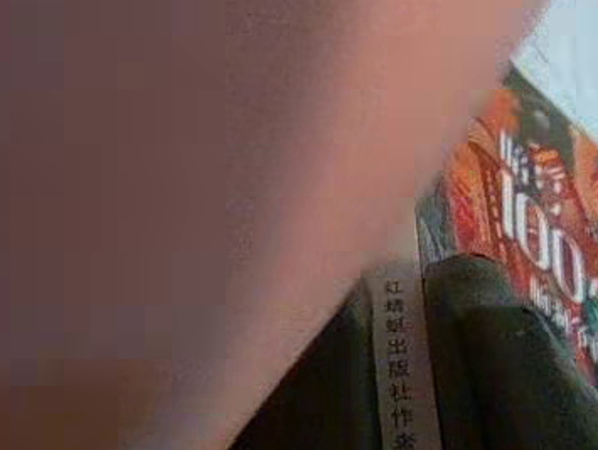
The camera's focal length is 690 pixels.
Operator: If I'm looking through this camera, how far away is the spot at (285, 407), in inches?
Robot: about 2.4 inches
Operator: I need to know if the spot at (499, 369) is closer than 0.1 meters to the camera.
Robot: yep
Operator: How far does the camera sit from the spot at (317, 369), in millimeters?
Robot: about 66 millimeters
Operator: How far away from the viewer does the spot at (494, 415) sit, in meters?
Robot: about 0.061 meters
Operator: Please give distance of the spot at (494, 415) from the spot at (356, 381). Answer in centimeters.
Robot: about 1.3 centimeters
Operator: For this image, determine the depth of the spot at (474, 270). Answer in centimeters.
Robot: about 8.3 centimeters
